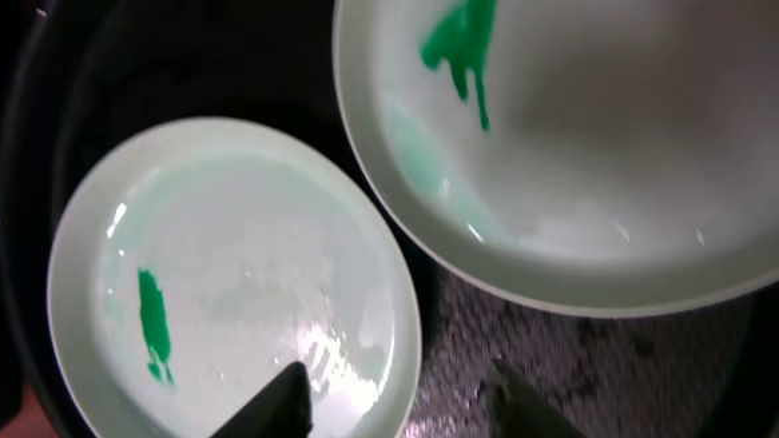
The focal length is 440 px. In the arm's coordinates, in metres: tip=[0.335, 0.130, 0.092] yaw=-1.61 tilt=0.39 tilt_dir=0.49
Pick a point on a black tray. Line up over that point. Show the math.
Black tray: at (686, 387)
Where the gripper would land: (435, 298)
Gap right in the image ≈ 0.099 m
Gap up in the image ≈ -0.030 m
Image right, in the arm's axes = (cos(yaw), sin(yaw)) = (cos(-1.61), sin(-1.61)) = (-0.039, -0.999)
Image up, in the arm's axes = (-sin(yaw), cos(yaw)) = (0.999, -0.039)
Move = gap right × image right + gap up × image up = 0.099 × (-0.039, -0.999) + (-0.030) × (0.999, -0.039) = (-0.034, -0.098) m
Target = tip + move = (0.335, 0.130) + (-0.034, -0.098) = (0.301, 0.032) m
Length of the move = √((-0.034)² + (-0.098)²) = 0.104 m
Lined up to begin with (within 0.02 m)? 0.104 ≥ 0.02, so no
